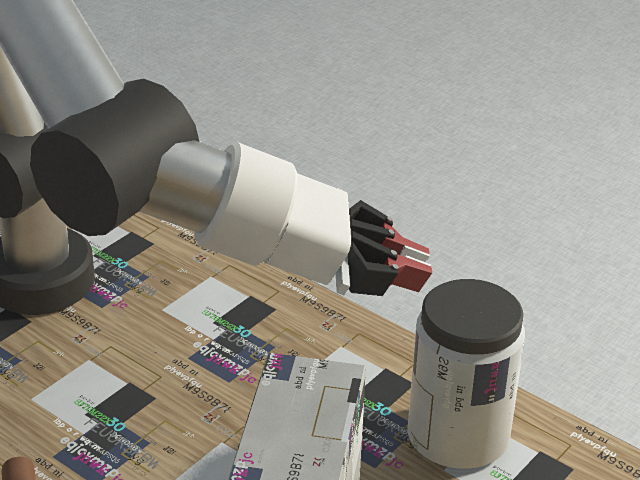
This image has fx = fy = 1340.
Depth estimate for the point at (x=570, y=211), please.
8.4 feet

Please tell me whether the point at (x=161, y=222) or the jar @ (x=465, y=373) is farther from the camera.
the point at (x=161, y=222)

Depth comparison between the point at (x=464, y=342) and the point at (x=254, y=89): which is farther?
the point at (x=254, y=89)

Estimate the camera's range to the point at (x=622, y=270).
7.9 feet

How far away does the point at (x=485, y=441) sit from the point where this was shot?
3.4 feet

